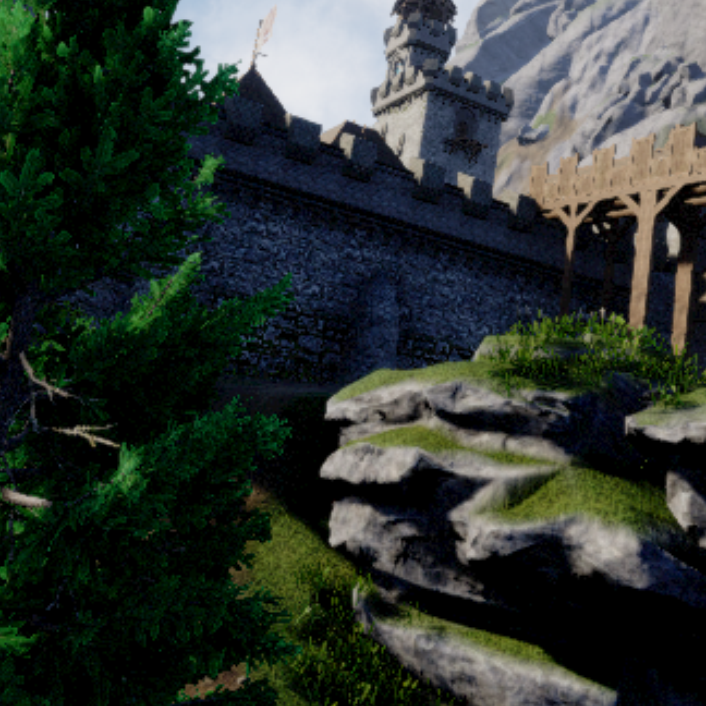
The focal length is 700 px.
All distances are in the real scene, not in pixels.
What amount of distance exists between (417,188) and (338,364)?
367 inches

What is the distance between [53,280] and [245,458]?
1.88 m

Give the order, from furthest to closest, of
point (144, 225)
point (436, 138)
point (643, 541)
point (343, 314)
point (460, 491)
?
point (436, 138), point (343, 314), point (460, 491), point (643, 541), point (144, 225)

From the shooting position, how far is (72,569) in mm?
3961

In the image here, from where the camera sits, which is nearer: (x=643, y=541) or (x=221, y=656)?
(x=221, y=656)

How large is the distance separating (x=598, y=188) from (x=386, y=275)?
10.7 m

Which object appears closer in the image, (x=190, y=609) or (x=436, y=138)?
(x=190, y=609)

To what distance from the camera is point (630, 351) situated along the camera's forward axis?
15981 mm

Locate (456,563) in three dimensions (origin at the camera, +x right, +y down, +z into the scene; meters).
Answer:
(1.84, 3.86, 14.18)

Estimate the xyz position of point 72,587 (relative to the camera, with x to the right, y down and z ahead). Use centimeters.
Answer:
(-159, 130, 393)

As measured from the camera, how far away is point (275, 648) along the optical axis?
3.83m

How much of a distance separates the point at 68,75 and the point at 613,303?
134 ft

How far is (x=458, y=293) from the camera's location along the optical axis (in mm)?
36093

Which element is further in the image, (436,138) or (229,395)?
(436,138)

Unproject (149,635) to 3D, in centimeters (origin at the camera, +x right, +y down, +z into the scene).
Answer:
(-110, 148, 382)

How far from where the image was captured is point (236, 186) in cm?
2925

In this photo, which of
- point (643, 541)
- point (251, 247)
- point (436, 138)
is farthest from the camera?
point (436, 138)

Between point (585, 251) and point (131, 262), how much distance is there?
37959 mm

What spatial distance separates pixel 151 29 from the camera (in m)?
3.99

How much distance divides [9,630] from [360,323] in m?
28.8

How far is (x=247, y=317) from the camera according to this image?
4677mm

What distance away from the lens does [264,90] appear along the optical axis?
155 feet

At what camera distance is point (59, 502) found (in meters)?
3.91
